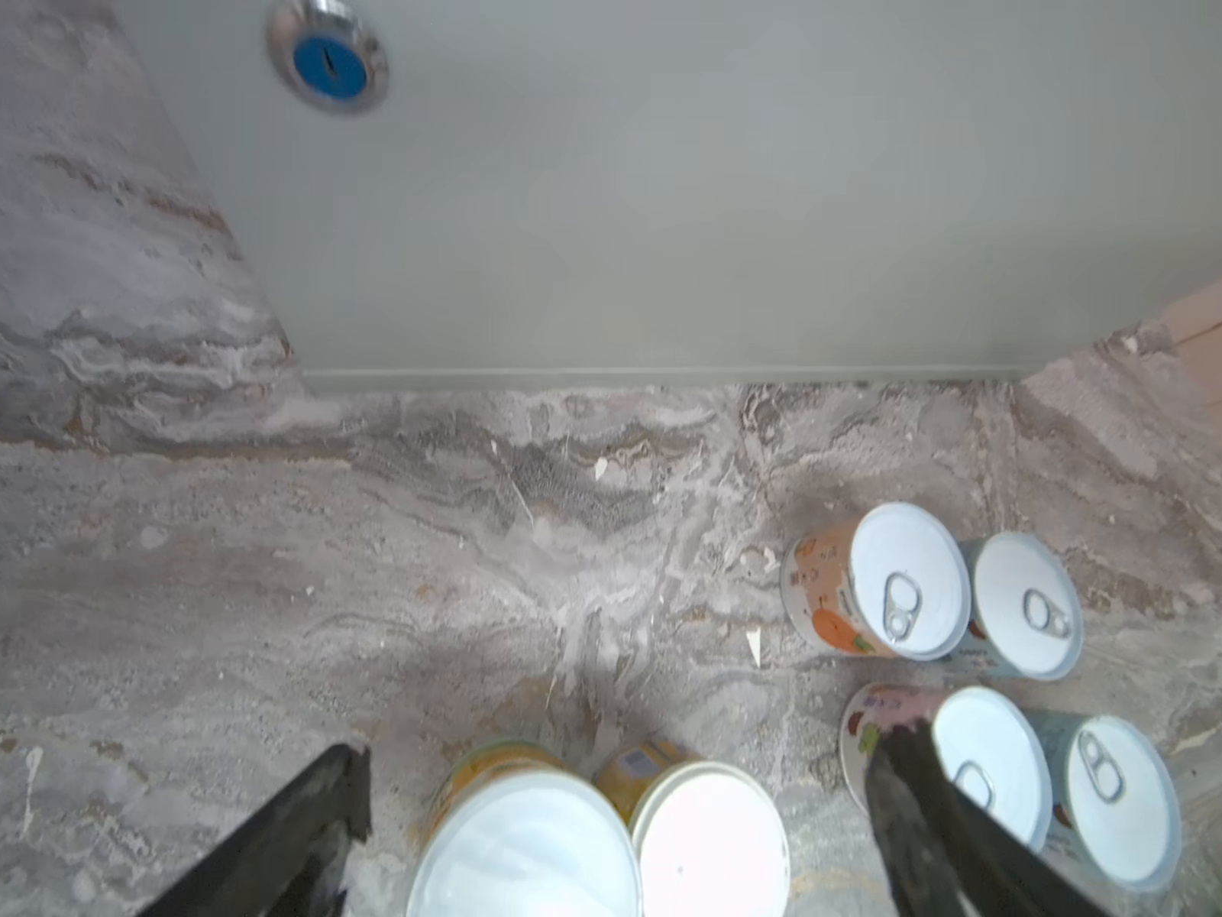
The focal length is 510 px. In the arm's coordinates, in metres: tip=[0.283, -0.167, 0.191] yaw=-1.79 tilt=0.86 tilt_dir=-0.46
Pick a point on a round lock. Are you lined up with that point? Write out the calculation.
Round lock: at (328, 59)
Where the gripper would land if it went straight down: (510, 717)
Error right in the picture ≈ -0.071 m
Error up in the picture ≈ 0.147 m
Picture right, in the arm's axes = (cos(yaw), sin(yaw)) = (cos(-1.79), sin(-1.79)) = (-0.217, -0.976)
Picture up, in the arm's axes = (-sin(yaw), cos(yaw)) = (0.976, -0.217)
Move = error right · picture right + error up · picture up = -0.071 · (-0.217, -0.976) + 0.147 · (0.976, -0.217) = (0.159, 0.037) m
Target = tip + move = (0.283, -0.167) + (0.159, 0.037) = (0.442, -0.130) m
Length of the move = √(0.159² + 0.037²) = 0.163 m
Lined up (within 0.02 m)? 0.163 ≥ 0.02, so no
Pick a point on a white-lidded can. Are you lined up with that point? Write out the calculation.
White-lidded can: at (1026, 628)
Where the gripper would land if it went straight down: (510, 717)
Error right in the picture ≈ 0.269 m
Error up in the picture ≈ 0.038 m
Picture right, in the arm's axes = (cos(yaw), sin(yaw)) = (cos(-1.79), sin(-1.79)) = (-0.217, -0.976)
Picture up, in the arm's axes = (-sin(yaw), cos(yaw)) = (0.976, -0.217)
Move = error right · picture right + error up · picture up = 0.269 · (-0.217, -0.976) + 0.038 · (0.976, -0.217) = (-0.021, -0.271) m
Target = tip + move = (0.283, -0.167) + (-0.021, -0.271) = (0.262, -0.438) m
Length of the move = √((-0.021)² + (-0.271)²) = 0.272 m
Lined up (within 0.02 m)? 0.272 ≥ 0.02, so no
